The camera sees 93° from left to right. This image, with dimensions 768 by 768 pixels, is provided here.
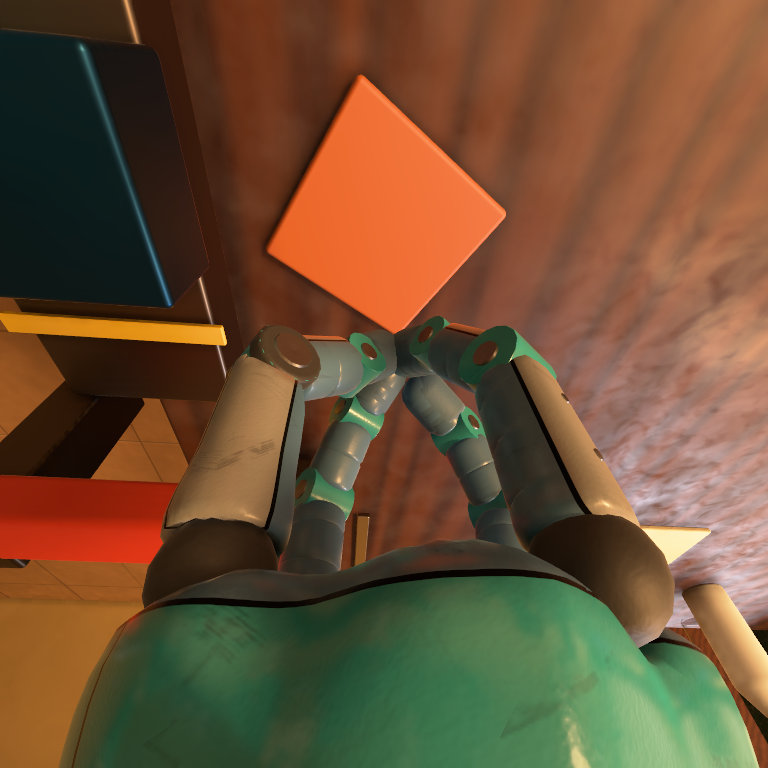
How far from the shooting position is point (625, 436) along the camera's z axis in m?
0.422

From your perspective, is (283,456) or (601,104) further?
(601,104)

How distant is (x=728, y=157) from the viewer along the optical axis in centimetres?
24.2

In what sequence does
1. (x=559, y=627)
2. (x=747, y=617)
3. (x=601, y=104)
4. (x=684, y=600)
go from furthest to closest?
1. (x=747, y=617)
2. (x=684, y=600)
3. (x=601, y=104)
4. (x=559, y=627)

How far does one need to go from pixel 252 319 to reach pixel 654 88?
0.323m

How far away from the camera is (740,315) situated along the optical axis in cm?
31.9

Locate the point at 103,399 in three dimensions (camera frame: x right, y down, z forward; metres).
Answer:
(-0.234, 0.013, 0.302)

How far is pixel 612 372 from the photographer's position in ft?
1.183

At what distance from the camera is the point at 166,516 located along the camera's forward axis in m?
0.049

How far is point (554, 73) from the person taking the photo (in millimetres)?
215

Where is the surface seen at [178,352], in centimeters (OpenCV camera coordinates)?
(-15.1, -2.3, 26.7)

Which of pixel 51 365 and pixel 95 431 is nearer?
pixel 95 431

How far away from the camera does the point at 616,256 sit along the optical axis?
0.936 ft

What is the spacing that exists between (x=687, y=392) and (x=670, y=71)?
0.293 meters

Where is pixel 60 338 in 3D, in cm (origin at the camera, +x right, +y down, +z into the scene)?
(-23.1, -3.2, 25.9)

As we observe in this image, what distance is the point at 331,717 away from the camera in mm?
27

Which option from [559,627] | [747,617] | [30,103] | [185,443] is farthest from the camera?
[747,617]

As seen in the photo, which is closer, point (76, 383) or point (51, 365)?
point (76, 383)

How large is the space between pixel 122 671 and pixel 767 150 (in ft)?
1.278

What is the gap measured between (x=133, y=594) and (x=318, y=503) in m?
3.554

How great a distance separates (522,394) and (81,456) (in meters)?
0.345

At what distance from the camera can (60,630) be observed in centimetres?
263.2

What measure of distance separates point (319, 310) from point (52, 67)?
207mm
